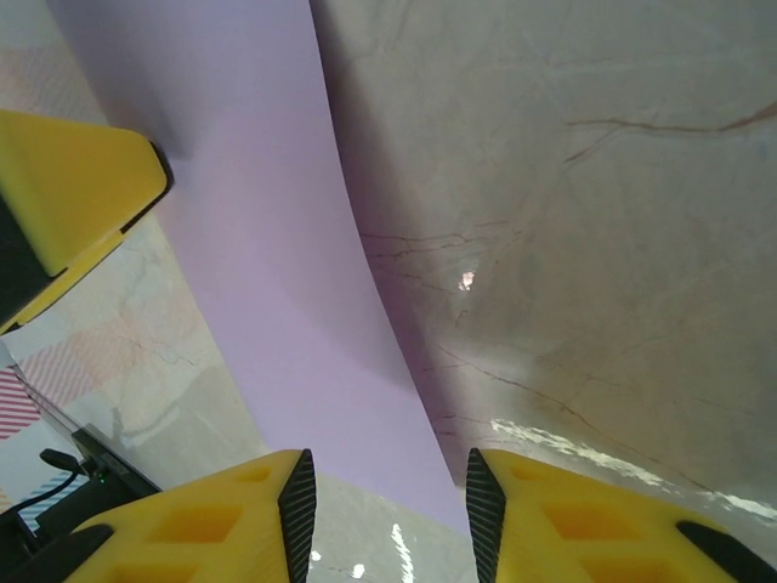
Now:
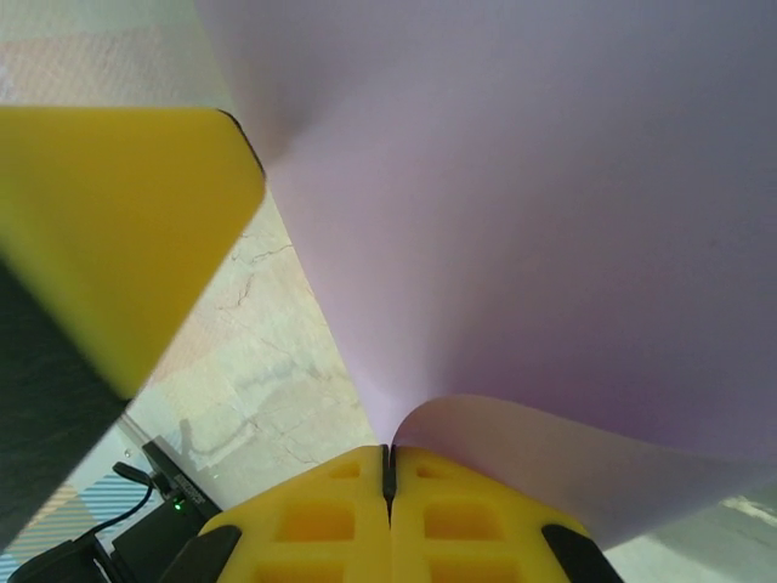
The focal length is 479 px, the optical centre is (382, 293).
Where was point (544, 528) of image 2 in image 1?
on the gripper
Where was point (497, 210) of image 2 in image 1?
[197, 64]
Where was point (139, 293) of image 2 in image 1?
out of view
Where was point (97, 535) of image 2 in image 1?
[20, 512]
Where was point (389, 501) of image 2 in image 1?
on the gripper
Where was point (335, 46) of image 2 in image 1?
out of view
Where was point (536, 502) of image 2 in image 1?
on the gripper
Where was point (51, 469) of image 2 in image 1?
out of view
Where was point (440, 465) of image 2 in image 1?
on the gripper
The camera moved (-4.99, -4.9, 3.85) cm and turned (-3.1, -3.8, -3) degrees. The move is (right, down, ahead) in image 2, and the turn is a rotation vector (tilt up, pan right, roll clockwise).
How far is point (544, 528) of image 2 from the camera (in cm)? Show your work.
Match in image 1: it moves with the camera, so can't triangulate
Depth ~ 6.2 cm
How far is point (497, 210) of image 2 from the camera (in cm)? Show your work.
Match in image 1: (197, 64)
Lens distortion: small
With the camera's turn undone = (197, 64) rotated by (3.1, 3.8, 3) degrees = (241, 28)
Shift in x = 241 - 497 = -256 px
Pixels from centre = 241 - 382 = -141 px
Depth = (focal length * move right - pixels from centre * move ahead) / shift = (479 * (-4.99) - (-141) * 3.85) / (-256) = (-2390.21 - (-542.85)) / (-256) = -1847.36 / (-256) = 7.2 cm
